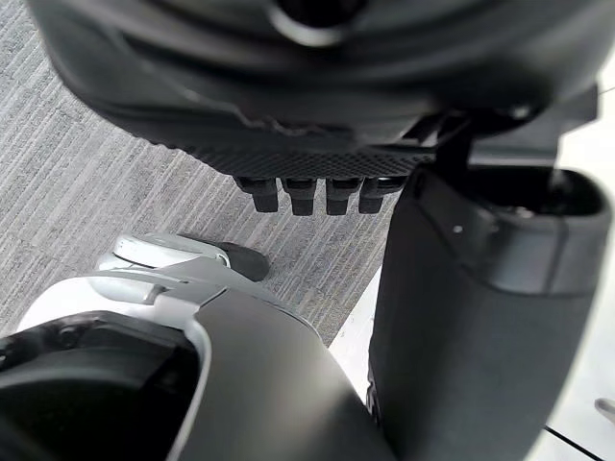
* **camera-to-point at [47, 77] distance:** 468 millimetres
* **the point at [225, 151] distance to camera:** 70 millimetres
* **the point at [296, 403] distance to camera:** 62 millimetres
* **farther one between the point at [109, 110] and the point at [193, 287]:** the point at [193, 287]
